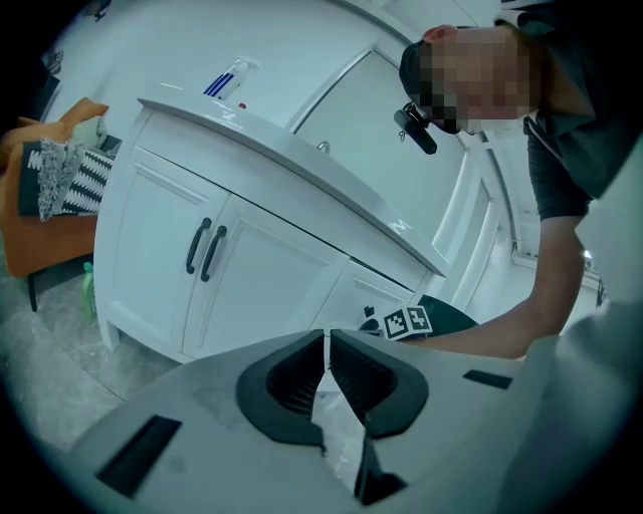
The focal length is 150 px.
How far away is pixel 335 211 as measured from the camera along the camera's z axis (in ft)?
1.059

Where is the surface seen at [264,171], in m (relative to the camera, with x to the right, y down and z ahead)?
(-0.113, -0.166, 0.263)

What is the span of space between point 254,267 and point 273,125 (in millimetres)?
276

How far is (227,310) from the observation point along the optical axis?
30.5 cm

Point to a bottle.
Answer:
[226,79]

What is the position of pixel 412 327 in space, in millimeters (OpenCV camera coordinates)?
(181, 145, 267)

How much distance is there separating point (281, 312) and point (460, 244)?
1765mm

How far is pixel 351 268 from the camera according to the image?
36.8cm

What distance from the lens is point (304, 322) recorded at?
36.7 centimetres

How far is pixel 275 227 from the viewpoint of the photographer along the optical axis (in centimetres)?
29.7

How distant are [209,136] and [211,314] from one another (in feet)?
1.260

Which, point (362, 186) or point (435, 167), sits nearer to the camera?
point (362, 186)

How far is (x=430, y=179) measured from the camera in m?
1.142

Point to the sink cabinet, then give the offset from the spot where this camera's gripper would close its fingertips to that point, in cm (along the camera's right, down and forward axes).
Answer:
(270, 291), offset (-12.5, 2.5, 21.5)

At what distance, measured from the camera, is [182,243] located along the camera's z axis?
0.806 feet

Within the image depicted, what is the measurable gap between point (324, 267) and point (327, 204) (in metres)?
0.141

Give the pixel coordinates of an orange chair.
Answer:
(51, 240)

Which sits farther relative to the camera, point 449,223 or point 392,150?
point 449,223

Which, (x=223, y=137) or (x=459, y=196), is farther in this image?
(x=459, y=196)

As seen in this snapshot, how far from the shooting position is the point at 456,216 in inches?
47.58
